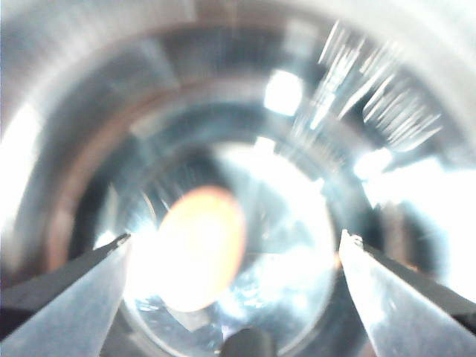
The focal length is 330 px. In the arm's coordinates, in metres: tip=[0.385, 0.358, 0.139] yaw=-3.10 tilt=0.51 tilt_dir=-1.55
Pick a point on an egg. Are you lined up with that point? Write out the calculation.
Egg: pixel (199, 249)
Going straight down, the gripper lands at: (241, 243)
Offset right in the image ≈ -0.027 m
Offset up in the image ≈ -0.004 m
Image right, in the arm's axes = (cos(yaw), sin(yaw)) = (cos(-3.10), sin(-3.10)) = (-0.999, -0.042)
Image up, in the arm's axes = (-sin(yaw), cos(yaw)) = (0.042, -0.999)
Move = offset right * image right + offset up * image up = -0.027 * (-0.999, -0.042) + (-0.004) * (0.042, -0.999) = (0.027, 0.005) m
New position = tip + move = (0.385, 0.358) + (0.027, 0.005) = (0.412, 0.363) m
Distance to move = sqrt(0.027^2 + 0.005^2) = 0.027 m
Lined up (within 0.02 m)? 0.027 >= 0.02, so no
